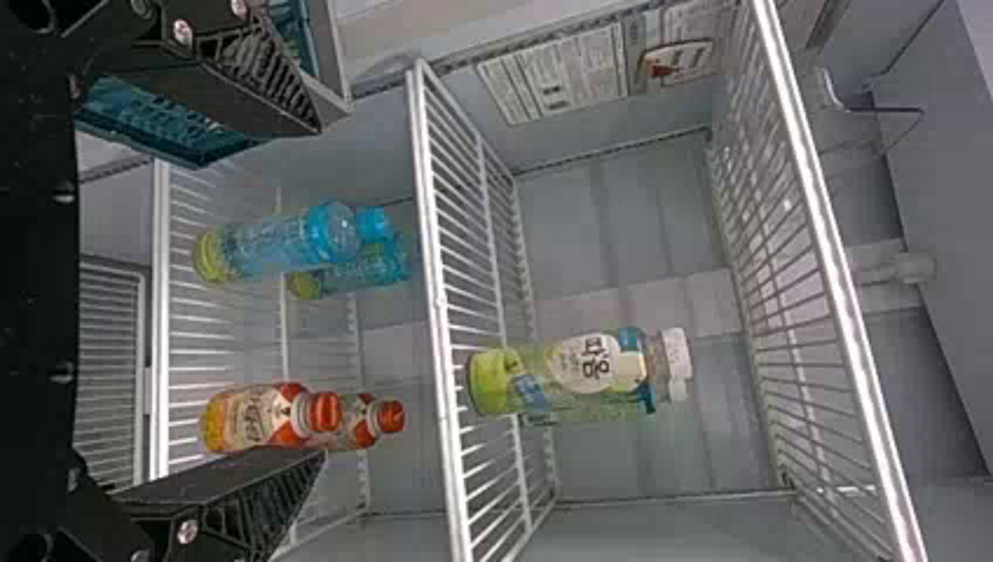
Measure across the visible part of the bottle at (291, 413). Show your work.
Real size ≈ 13.1 cm
Opposite edges: (203, 422), (341, 409)
Apparent size = √((341 − 203)² + (422 − 409)²) = 139 px
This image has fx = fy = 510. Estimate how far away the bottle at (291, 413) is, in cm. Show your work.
Depth = focal length × real size ÷ apparent size = 510 × 13.1 ÷ 139 = 48.1 cm
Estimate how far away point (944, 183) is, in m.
0.515
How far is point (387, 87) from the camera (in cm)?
50.2
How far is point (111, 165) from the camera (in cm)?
59.3
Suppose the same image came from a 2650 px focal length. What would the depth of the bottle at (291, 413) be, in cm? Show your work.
Depth = focal length × real size ÷ apparent size = 2650 × 13.1 ÷ 139 = 249.7 cm
